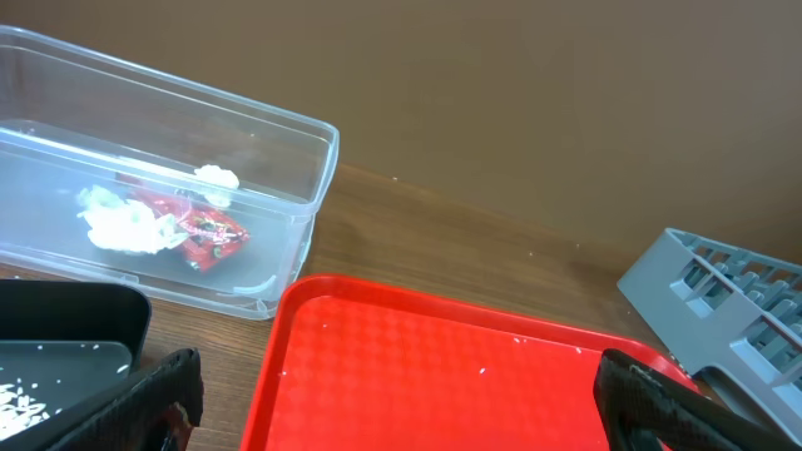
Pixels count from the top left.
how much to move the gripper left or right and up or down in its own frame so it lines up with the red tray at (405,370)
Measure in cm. Right by 0.3 cm and down by 16.7 cm
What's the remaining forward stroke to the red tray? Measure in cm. 16.4 cm
